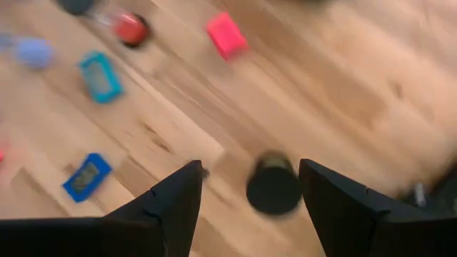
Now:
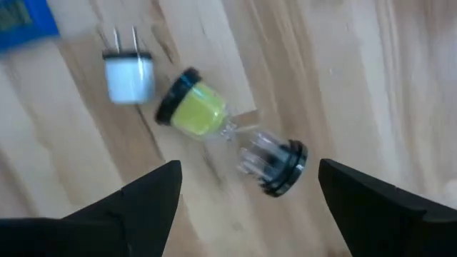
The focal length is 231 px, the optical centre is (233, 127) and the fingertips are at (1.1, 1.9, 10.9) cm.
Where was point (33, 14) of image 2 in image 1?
[98, 167]
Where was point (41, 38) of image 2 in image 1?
[105, 176]
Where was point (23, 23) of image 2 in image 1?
[95, 174]
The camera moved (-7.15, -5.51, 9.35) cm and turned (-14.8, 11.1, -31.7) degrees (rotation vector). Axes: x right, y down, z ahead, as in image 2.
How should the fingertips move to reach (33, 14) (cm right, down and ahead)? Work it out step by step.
Same point in image 1: (98, 167)
Lens distortion: small
With the camera's turn undone = (98, 167) rotated by (14.8, -11.1, 31.7) degrees = (42, 6)
Shift in x = 42 − 33 = 9 px, too small to triangulate
Estimated depth ≈ 15.9 cm
Right of the camera ≈ -13.9 cm
Down from the camera ≈ -7.9 cm
From the fingertips = (right, down, depth) − fingertips = (-13.9, -7.9, 15.9) − (1.1, 1.9, 10.9) = (-15.0, -9.8, 5.0) cm
Between the fingers? no
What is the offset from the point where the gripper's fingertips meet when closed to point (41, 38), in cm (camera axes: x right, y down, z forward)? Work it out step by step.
Same point in image 1: (105, 176)
Lens distortion: small
With the camera's turn undone = (105, 176) rotated by (14.8, -11.1, 31.7) degrees = (46, 21)
Shift in y = 21 − 38 = -17 px
Pixels from centre = 21 − 127 = -106 px
Depth = (focal length × move down − pixels from centre × move ahead) / shift = (231 × (-5.51) − (-106) × 9.35) / (-17) = (-1272.81 − (-991.1)) / (-17) = -281.71 / (-17) = 16.6 cm
Right of the camera ≈ -14.0 cm
Down from the camera ≈ -6.5 cm
From the fingertips = (right, down, depth) − fingertips = (-14.0, -6.5, 16.6) − (1.1, 1.9, 10.9) = (-15.1, -8.4, 5.7) cm
Between the fingers? no
